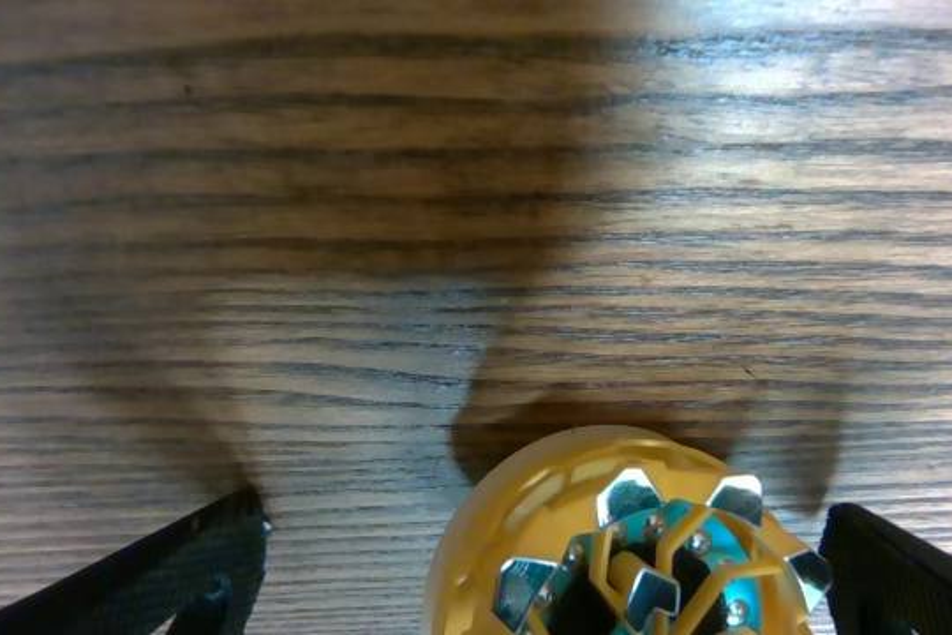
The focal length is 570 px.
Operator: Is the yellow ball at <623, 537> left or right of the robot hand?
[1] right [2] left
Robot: 1
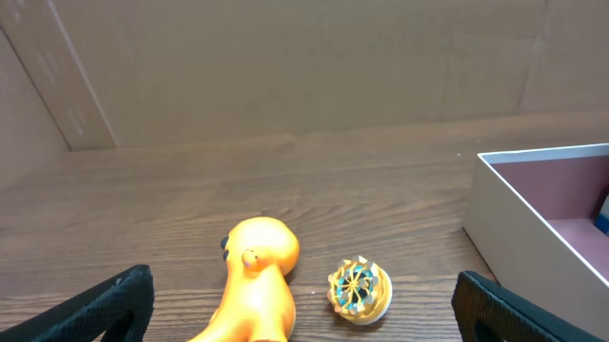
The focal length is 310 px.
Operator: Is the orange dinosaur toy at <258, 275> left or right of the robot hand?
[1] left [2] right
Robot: 1
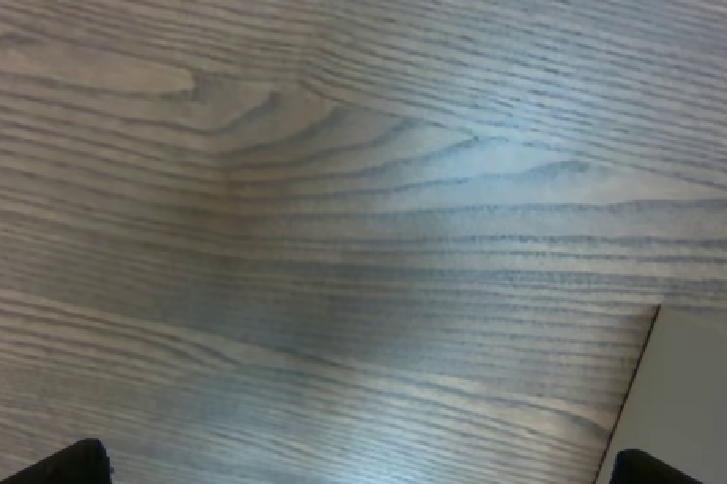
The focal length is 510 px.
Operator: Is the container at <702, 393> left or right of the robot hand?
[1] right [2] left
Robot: 1
